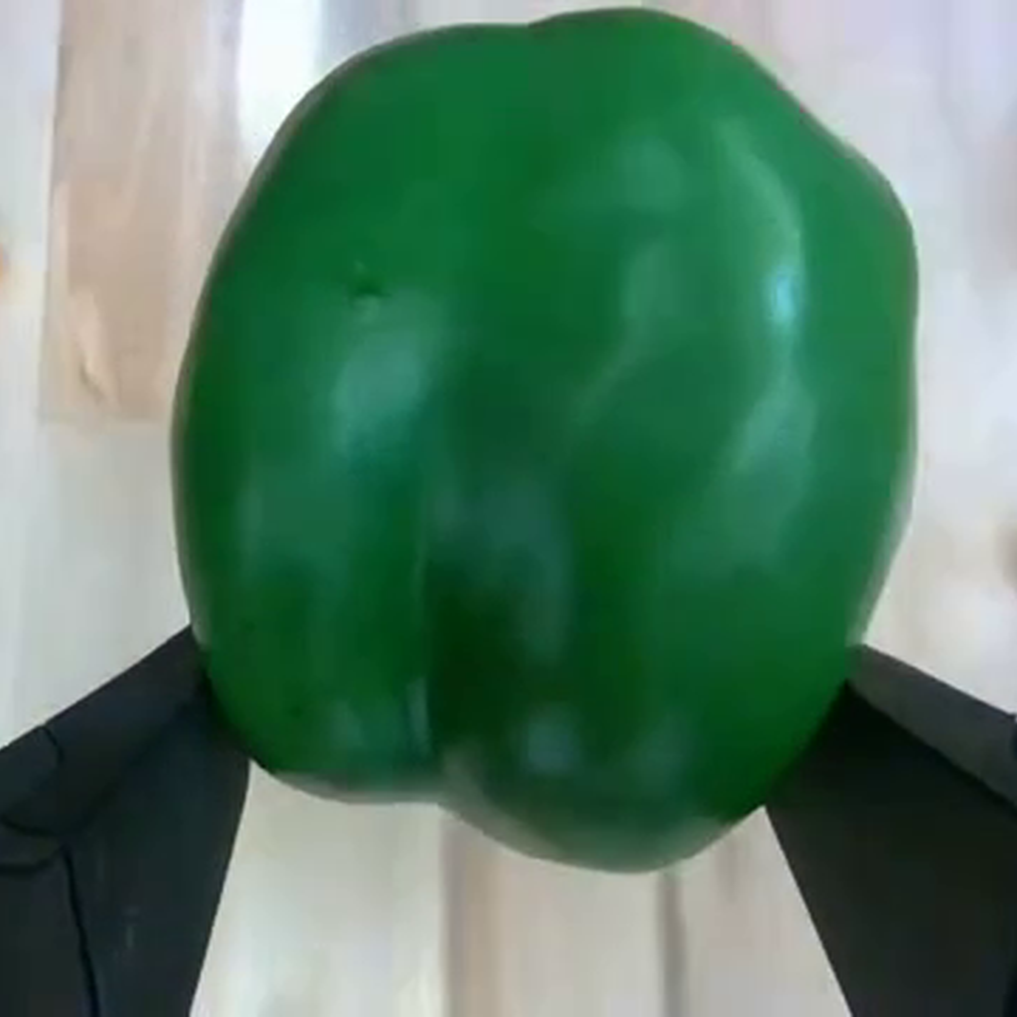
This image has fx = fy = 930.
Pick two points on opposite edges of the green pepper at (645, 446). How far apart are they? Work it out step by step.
Real span: about 6.3 cm
Endpoints: (197, 320), (901, 519)
Span in pixels = sqrt((901 - 197)^2 + (519 - 320)^2) = 732 px
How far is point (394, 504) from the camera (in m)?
0.074
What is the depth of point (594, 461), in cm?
7.1
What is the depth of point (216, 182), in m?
0.211
